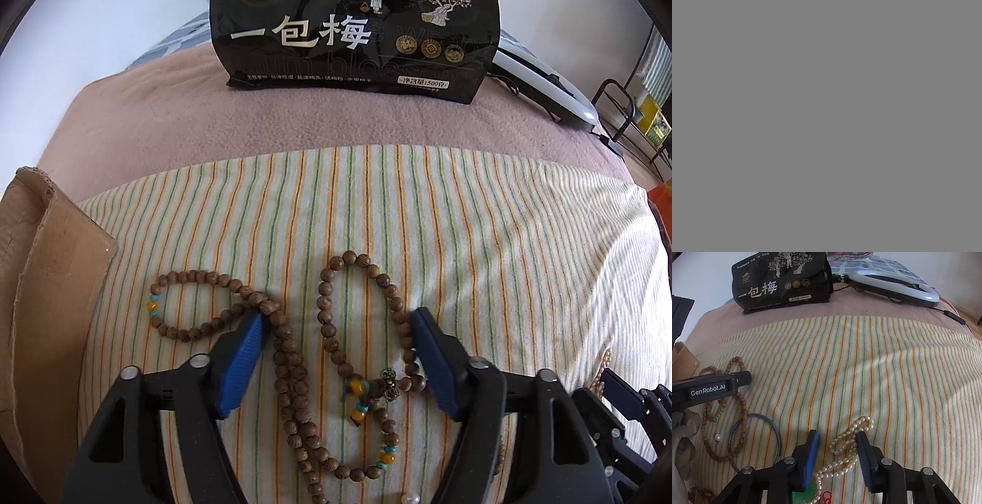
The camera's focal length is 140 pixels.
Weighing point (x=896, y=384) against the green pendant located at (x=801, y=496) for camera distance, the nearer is the green pendant located at (x=801, y=496).
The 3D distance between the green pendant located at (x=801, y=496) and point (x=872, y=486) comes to 6.8 cm.
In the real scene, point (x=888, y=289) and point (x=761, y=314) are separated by 27.4 cm, point to point.
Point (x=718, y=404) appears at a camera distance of 14.9 cm.
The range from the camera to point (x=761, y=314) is 27.3 cm.
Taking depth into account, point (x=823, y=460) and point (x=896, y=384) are 10.1 cm apart.
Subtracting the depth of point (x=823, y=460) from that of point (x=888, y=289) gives 12.5 cm.
